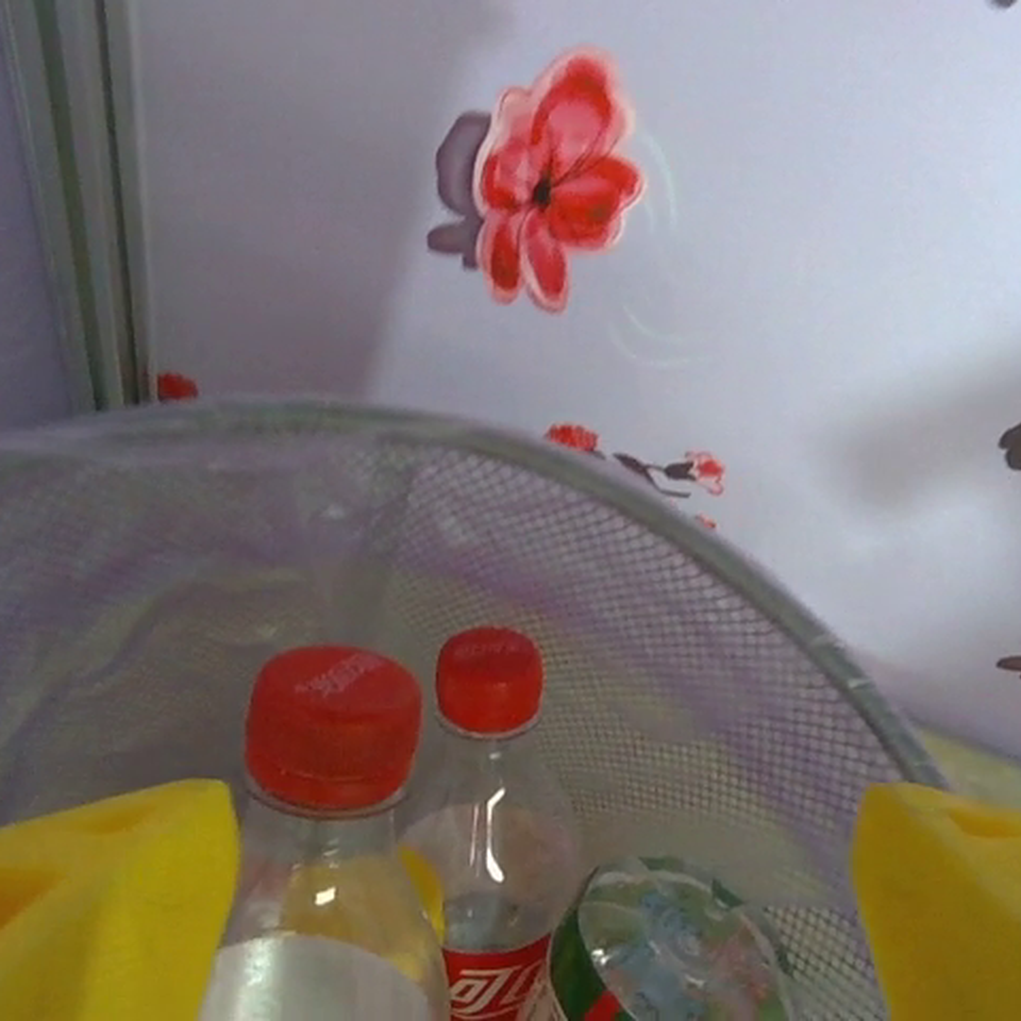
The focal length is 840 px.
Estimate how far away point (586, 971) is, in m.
0.194
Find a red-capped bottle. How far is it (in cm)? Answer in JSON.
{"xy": [494, 828], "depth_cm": 23.3}
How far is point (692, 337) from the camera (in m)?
0.402
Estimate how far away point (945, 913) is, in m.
0.071
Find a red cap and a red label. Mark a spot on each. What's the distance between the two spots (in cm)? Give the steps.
Red cap: pixel (488, 671), depth ≈ 22.7 cm
Red label: pixel (488, 983), depth ≈ 23.7 cm
Difference in the image plane ≈ 9.1 cm
Depth difference = 23.7 − 22.7 = 1.0 cm
Total distance = √(difference in the image plane² + depth difference²) = √(9.1² + 1.0²) = 9.2 cm
